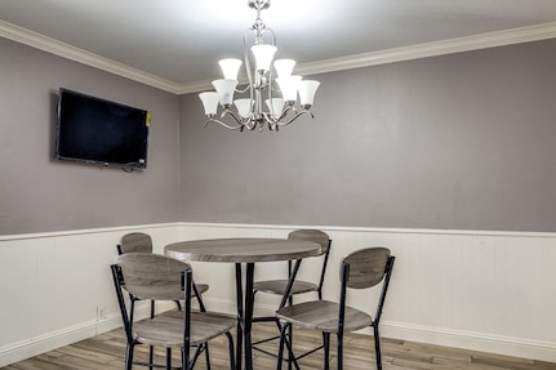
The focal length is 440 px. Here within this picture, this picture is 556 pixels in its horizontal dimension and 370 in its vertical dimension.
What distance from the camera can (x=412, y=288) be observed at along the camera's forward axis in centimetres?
375

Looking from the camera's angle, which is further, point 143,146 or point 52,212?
point 143,146

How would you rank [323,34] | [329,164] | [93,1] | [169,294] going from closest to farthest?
[169,294] < [93,1] < [323,34] < [329,164]

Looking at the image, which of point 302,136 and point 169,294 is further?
point 302,136

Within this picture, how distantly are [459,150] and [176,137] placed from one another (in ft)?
9.31

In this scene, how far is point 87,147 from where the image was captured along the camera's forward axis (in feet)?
12.0

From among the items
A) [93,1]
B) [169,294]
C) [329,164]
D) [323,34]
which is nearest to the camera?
[169,294]

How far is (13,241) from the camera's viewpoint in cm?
309

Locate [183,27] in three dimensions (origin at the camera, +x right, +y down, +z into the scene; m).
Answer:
(-0.69, -1.14, 3.22)

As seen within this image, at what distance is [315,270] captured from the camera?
4082 millimetres

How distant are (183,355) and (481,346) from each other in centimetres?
269

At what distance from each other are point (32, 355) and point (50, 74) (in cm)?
220

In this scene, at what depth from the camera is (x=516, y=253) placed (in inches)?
135

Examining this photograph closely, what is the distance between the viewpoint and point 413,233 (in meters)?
3.76

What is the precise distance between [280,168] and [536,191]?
2116 millimetres

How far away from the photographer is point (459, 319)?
3.59m

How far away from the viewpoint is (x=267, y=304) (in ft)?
14.2

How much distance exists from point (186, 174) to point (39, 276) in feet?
6.31

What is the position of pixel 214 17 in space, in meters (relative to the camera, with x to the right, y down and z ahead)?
(-0.44, -1.14, 3.04)

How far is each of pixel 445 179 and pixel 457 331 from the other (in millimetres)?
1235

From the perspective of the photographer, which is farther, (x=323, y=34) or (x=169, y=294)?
(x=323, y=34)

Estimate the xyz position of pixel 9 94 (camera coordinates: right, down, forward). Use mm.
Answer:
(-1961, -657, 3130)

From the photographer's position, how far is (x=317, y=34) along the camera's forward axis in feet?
11.1
